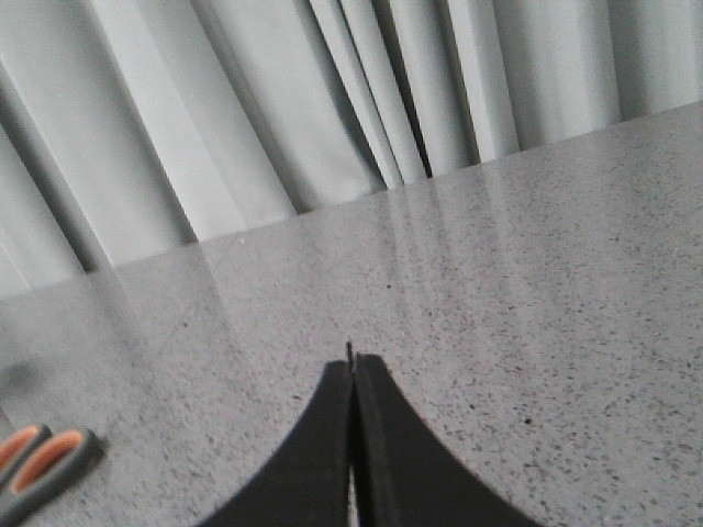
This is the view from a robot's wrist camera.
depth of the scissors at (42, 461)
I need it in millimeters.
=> 307mm
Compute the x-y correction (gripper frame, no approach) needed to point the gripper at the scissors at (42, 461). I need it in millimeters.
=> Left: 176mm, then down: 148mm
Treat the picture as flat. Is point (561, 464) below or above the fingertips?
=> Below
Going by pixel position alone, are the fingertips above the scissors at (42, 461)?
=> Yes
